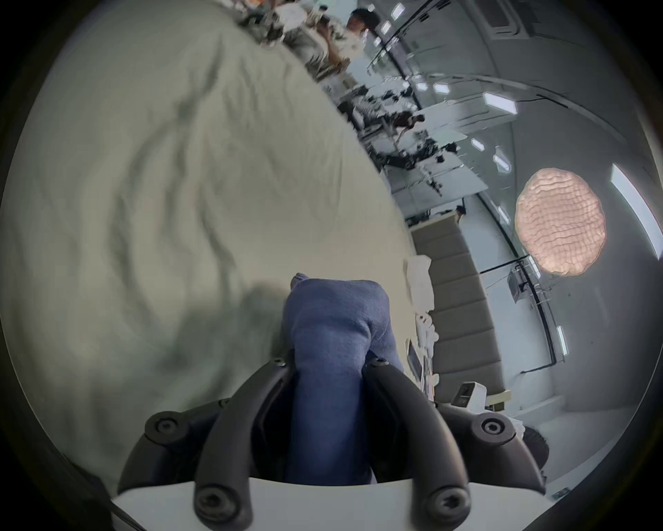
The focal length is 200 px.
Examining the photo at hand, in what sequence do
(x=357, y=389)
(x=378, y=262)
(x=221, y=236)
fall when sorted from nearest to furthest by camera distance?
1. (x=357, y=389)
2. (x=221, y=236)
3. (x=378, y=262)

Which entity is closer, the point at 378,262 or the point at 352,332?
the point at 352,332

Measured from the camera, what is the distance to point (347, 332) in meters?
0.10

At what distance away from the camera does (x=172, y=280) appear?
0.301ft

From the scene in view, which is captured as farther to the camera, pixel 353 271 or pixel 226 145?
pixel 353 271

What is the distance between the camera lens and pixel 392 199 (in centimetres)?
108.1

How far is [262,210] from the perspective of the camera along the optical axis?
0.18 meters

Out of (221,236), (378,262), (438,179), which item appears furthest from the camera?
(438,179)

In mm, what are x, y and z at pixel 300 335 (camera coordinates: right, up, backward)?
(-16, -36, -96)

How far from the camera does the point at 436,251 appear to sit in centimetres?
112.0

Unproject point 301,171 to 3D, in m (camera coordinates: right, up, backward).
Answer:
(-0.044, 0.136, -0.262)

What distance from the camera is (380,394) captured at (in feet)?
0.22

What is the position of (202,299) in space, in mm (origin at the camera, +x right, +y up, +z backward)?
(-83, -21, -106)

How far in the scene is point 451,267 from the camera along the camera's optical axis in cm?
100.7

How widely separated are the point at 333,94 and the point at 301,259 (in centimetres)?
506.7

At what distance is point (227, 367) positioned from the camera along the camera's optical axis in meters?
0.10

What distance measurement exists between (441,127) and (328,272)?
643.8 cm

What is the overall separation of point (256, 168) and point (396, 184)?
4.03 meters

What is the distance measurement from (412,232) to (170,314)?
1428mm

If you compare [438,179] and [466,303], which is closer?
[466,303]

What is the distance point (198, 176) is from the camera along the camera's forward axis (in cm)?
11.9

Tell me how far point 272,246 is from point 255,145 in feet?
0.41

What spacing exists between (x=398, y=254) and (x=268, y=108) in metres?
0.61
